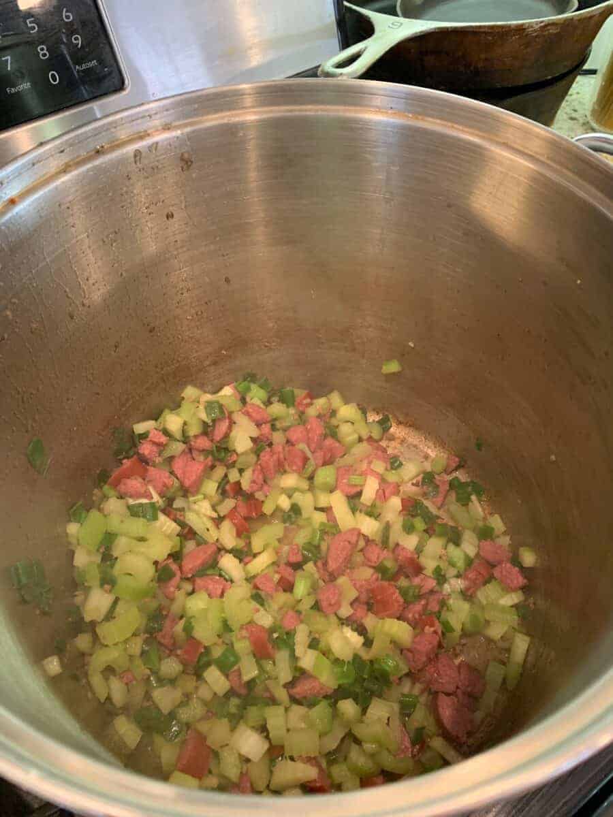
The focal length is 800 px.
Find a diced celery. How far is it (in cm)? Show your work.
Location: (516, 658)
Edge pixels: (509, 689), (522, 633)
Span in the image = sqrt((522 - 509)**2 + (689 - 633)**2) = 57 px
True span ~ 2.8 cm
Depth = focal length * true span / span in the image = 800 * 2.8 / 57 = 39.3 cm
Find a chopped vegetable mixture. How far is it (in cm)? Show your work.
Location: (289, 596)
Edge pixels: (69, 534), (522, 661)
Span in the image = sqrt((522 - 69)**2 + (661 - 534)**2) = 470 px
True span ~ 24.5 cm
Depth = focal length * true span / span in the image = 800 * 24.5 / 470 = 41.7 cm
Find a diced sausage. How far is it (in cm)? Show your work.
Location: (342, 551)
Edge pixels: (331, 572), (352, 527)
Span in the image = sqrt((352 - 331)**2 + (572 - 527)**2) = 50 px
True span ~ 2.7 cm
Depth = focal length * true span / span in the image = 800 * 2.7 / 50 = 43.2 cm
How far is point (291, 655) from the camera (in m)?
0.394
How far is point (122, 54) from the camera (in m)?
0.391
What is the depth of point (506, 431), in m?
0.429
